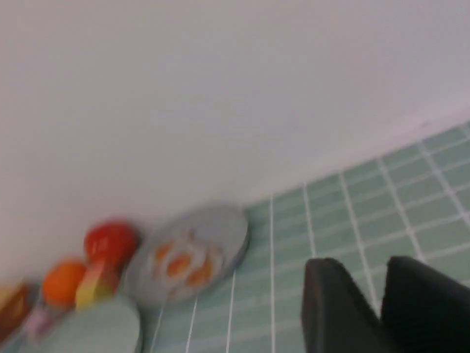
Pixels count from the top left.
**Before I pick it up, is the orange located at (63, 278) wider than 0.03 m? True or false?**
True.

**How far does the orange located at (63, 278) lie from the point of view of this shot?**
63.3 cm.

